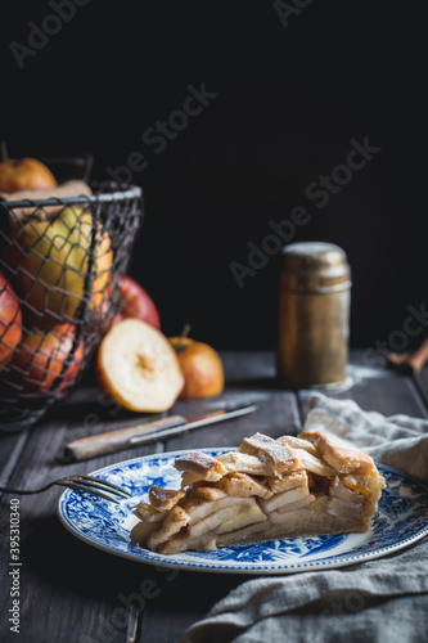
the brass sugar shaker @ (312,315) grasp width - 2 in
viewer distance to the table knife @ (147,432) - 31 in
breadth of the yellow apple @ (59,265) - 3 in
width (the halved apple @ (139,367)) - 3 in
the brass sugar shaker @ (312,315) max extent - 4 in
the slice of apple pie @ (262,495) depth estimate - 24 in
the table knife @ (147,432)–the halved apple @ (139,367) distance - 3 in
